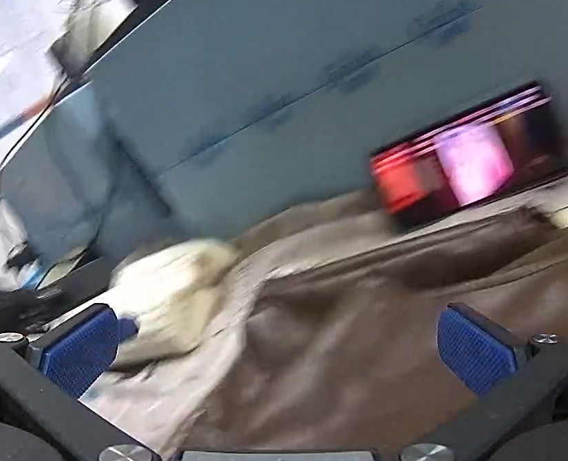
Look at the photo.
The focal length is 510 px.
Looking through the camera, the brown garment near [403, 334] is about 10.9 inches away.
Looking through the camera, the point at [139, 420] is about 15.0 inches away.
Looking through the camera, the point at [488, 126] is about 14.2 inches away.
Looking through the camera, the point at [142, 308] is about 18.6 inches away.
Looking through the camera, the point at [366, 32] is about 14.5 inches away.
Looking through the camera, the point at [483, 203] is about 14.7 inches away.
